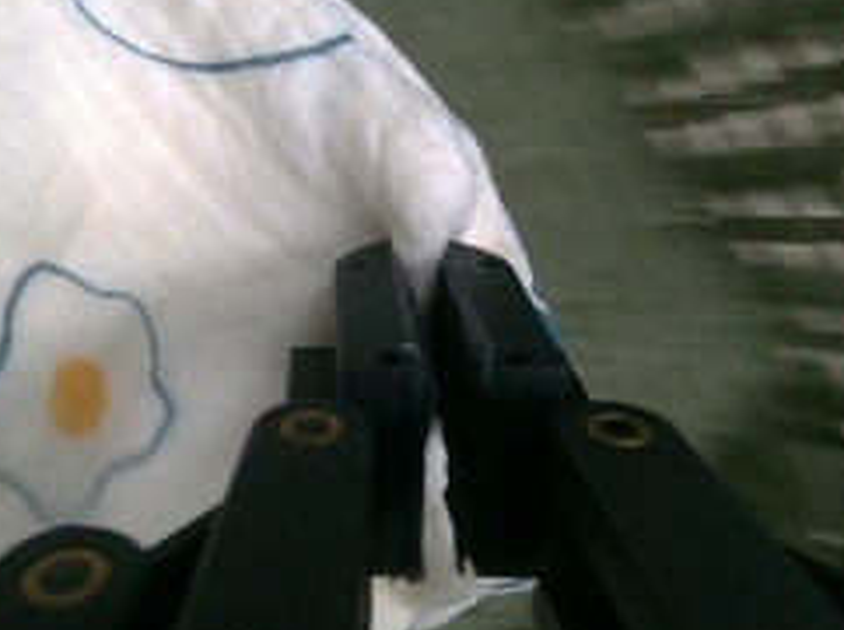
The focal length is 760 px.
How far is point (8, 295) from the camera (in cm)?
11.0
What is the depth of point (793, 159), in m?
0.133
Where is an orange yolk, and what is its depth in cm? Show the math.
Position in the image: (68, 397)
Endpoints: (78, 358), (78, 435)
Size in the image = 435 − 358 = 77 px
Real size ≈ 1.2 cm
Depth = focal length × real size ÷ size in the image = 760 × 1.2 ÷ 77 = 11.8 cm
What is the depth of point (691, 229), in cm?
16.1
